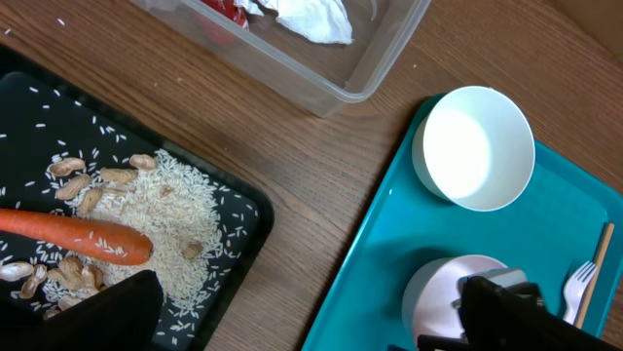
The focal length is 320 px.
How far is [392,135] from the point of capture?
0.34 meters

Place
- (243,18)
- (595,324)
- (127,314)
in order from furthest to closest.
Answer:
(595,324)
(243,18)
(127,314)

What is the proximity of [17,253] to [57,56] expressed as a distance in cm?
17.3

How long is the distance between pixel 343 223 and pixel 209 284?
0.449 ft

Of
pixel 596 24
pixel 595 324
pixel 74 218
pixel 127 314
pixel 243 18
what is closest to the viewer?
pixel 127 314

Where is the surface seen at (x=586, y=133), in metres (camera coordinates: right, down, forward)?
(0.340, -0.054, 0.389)

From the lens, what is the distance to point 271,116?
12.28 inches

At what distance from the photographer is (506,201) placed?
30.9 centimetres

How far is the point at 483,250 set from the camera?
13.62 inches

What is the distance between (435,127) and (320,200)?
14.9cm

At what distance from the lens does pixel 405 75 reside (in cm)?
34.6

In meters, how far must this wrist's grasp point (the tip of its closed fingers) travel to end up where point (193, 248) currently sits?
0.21

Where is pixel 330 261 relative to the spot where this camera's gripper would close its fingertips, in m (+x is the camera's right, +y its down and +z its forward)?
(0.018, 0.050, 0.217)

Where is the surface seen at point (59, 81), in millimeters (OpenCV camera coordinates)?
(-218, -82, 270)

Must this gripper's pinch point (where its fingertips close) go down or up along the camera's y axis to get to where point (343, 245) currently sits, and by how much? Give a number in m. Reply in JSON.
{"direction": "down", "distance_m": 0.035}

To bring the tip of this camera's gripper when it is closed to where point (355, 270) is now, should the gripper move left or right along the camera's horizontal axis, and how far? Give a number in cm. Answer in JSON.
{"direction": "right", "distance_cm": 4.4}

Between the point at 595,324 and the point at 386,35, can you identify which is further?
the point at 595,324

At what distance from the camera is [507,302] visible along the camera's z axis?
0.247 ft

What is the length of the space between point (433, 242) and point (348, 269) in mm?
99

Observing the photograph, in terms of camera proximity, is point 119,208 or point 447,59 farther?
point 447,59

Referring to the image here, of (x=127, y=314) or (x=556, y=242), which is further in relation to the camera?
(x=556, y=242)

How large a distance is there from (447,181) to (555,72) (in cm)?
21.1

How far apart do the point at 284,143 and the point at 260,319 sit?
0.17m

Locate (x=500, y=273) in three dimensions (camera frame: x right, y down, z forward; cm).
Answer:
(12.3, 6.3, 20.6)

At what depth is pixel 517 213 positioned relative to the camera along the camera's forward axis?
35.8 cm

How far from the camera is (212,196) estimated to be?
0.29 meters

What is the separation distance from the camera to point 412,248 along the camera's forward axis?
32.9 cm
